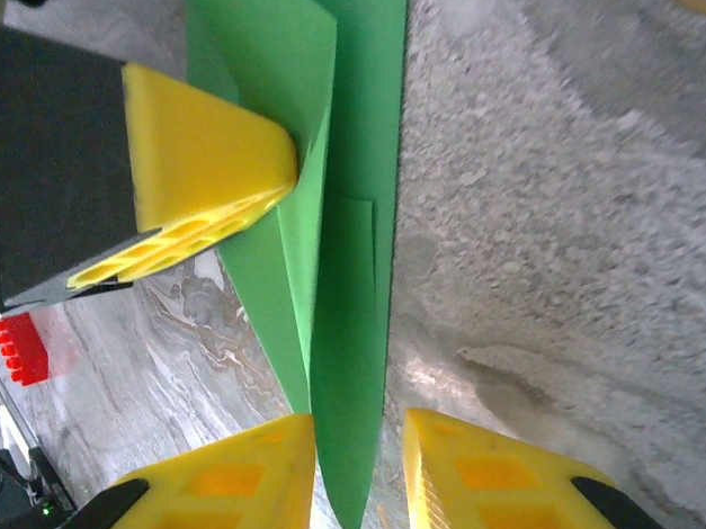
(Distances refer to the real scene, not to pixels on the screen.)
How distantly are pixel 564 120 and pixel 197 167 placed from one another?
7.4 centimetres

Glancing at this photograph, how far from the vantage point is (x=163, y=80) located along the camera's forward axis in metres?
0.09

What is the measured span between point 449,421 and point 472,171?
51mm

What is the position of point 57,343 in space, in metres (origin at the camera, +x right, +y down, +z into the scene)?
(-0.237, 0.064, 0.351)

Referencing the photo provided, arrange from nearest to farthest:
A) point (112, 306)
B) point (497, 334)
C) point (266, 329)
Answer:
1. point (497, 334)
2. point (266, 329)
3. point (112, 306)

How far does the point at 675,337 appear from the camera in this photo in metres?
0.07

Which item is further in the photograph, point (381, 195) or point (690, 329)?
point (381, 195)

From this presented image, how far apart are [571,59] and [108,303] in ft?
0.85

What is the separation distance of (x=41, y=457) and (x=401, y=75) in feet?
1.84

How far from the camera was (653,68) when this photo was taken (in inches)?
2.72

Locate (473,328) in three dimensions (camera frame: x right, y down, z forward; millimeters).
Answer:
(27, 14, 98)

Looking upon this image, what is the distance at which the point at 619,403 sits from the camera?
0.08 metres

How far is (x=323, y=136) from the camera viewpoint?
108 millimetres

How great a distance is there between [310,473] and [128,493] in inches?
1.42

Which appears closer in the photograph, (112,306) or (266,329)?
(266,329)

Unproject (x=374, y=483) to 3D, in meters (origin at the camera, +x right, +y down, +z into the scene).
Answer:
(0.006, 0.064, 0.128)

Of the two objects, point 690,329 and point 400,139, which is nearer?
point 690,329

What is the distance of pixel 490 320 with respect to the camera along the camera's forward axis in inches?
3.74

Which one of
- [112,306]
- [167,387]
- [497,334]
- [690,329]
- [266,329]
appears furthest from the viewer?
[112,306]

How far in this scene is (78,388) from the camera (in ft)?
1.09

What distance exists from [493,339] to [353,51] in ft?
0.25

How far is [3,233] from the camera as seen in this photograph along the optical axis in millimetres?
91

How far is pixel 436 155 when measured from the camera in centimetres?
9.7
